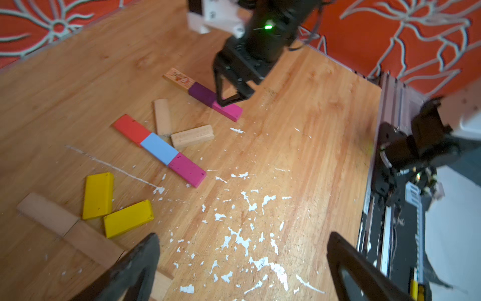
The TCP must translate sideways to align with the blocks, by 144 millimeters left.
Measured along the approach axis, the fingertips are short of the blocks by 193 millimeters.
